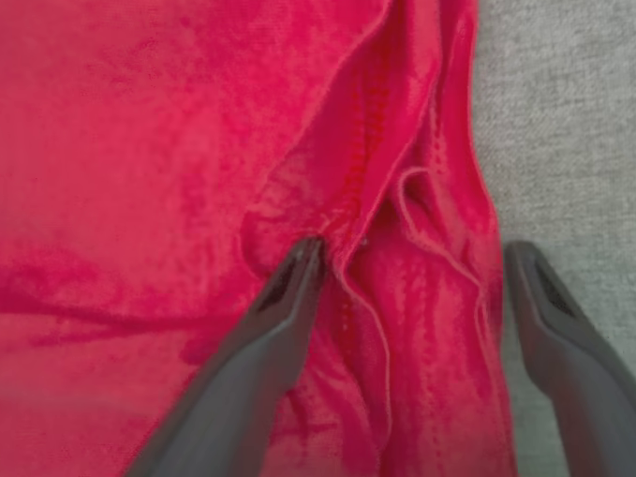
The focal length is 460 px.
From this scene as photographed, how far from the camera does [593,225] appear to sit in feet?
0.274

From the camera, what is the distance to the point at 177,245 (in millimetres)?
117

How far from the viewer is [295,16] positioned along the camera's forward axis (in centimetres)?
9.6

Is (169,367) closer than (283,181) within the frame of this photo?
No

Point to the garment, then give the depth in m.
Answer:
(81,156), 0.123 m

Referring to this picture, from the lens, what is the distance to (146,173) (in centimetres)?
11.7

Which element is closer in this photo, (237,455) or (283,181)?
(237,455)

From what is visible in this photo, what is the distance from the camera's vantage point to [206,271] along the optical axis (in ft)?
0.378

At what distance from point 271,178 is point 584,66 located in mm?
68

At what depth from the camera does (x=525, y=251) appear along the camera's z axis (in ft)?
0.284

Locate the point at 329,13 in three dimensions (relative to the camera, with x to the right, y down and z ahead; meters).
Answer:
(0.002, -0.046, 0.093)

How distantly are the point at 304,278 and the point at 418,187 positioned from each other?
29 mm

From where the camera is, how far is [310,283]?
0.093 m

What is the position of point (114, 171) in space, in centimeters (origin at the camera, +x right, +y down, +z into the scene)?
(-4.9, -1.6, 12.0)

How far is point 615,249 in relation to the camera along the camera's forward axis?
0.271ft

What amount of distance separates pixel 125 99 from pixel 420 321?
0.086 metres

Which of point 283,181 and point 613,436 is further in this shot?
point 283,181
